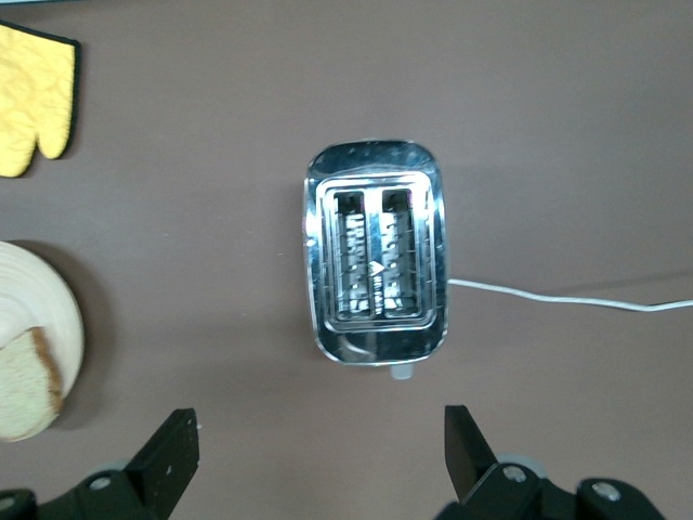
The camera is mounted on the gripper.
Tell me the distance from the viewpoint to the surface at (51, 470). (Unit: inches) The surface at (51, 470) sits about 26.4in away.
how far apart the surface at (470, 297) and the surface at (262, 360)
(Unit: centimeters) Roughly 33.4cm in a straight line.
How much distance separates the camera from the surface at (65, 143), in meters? 0.636m or so.
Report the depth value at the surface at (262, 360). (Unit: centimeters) 65.1cm or so.
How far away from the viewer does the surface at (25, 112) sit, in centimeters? 63.0cm or so.
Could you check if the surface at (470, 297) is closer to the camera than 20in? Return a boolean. false
